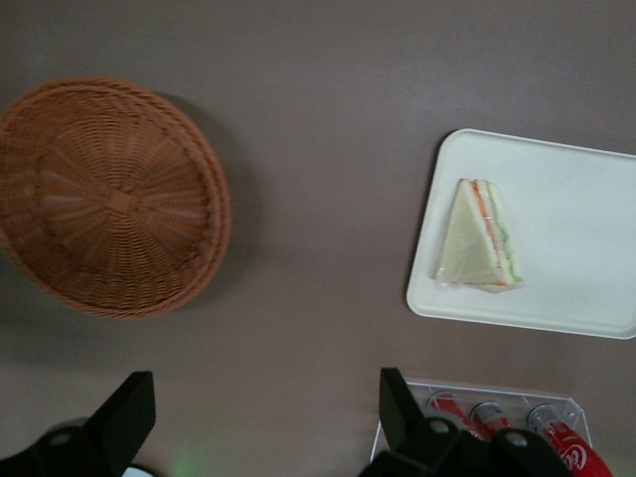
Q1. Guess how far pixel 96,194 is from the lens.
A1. 501 millimetres

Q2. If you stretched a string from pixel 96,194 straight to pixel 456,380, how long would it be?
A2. 588 millimetres

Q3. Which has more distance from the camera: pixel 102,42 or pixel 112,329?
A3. pixel 112,329

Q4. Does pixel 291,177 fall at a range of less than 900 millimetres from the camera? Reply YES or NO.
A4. YES

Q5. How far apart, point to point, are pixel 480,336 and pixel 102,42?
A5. 645 millimetres

